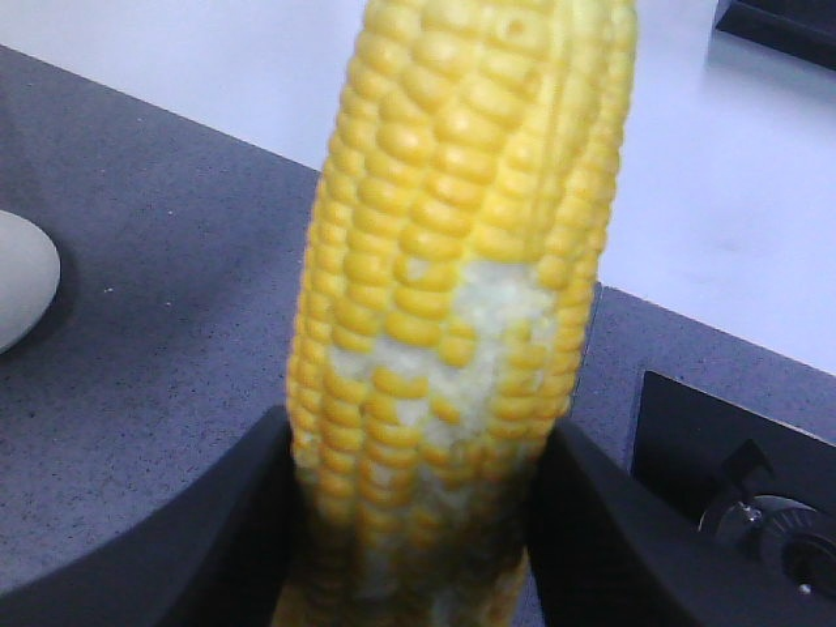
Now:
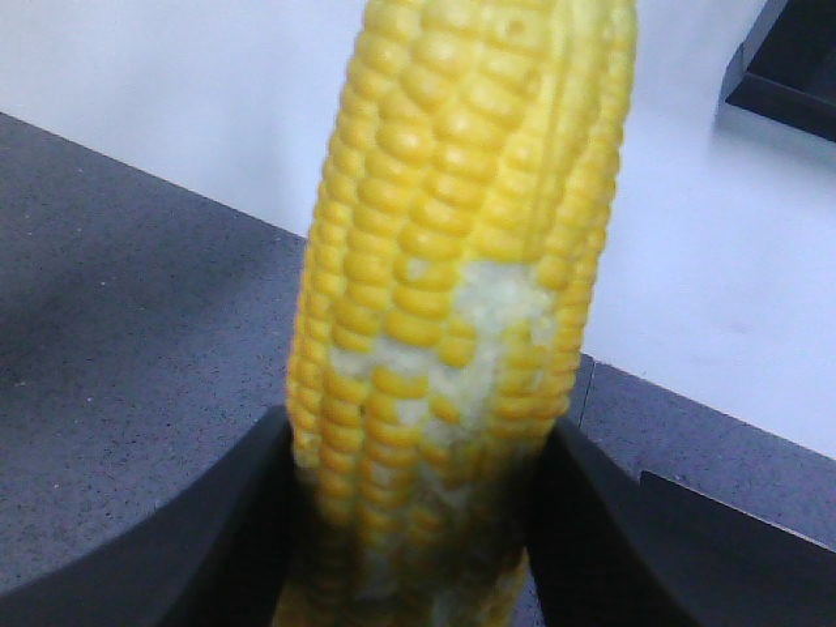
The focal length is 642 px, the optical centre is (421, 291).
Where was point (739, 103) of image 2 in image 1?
[730, 30]
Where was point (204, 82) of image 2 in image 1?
[256, 35]
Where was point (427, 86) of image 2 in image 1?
moved
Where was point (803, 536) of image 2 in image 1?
[787, 425]
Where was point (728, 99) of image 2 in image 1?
[718, 26]
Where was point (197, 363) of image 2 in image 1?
[257, 278]
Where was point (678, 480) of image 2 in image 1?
[677, 379]
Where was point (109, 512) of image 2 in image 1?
[194, 389]
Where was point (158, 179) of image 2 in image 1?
[208, 128]
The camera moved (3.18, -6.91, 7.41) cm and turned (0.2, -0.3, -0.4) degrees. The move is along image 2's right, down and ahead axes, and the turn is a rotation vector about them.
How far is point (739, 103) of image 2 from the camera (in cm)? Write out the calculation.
Match in image 1: (730, 30)
Lens distortion: small
Without the rotation = (730, 30) rotated by (-0.2, 0.3, 0.4) degrees = (736, 34)
Shift in y = 34 - 103 = -69 px
Pixels from centre = 34 - 291 = -257 px
Depth = (focal length * move down - pixels from centre * move ahead) / shift = (642 * (-6.91) - (-257) * 7.41) / (-69) = (-4436.22 - (-1904.37)) / (-69) = -2531.85 / (-69) = 36.7 cm
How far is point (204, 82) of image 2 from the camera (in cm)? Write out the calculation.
Match in image 1: (256, 35)
Lens distortion: small
Without the rotation = (256, 35) rotated by (-0.2, 0.3, 0.4) degrees = (262, 37)
Shift in x = 262 - 204 = 58 px
Pixels from centre = 262 - 421 = -159 px
Depth = (focal length * move right - pixels from centre * move ahead) / shift = (642 * 3.18 - (-159) * 7.41) / 58 = (2041.56 - (-1178.19)) / 58 = 3219.75 / 58 = 55.5 cm
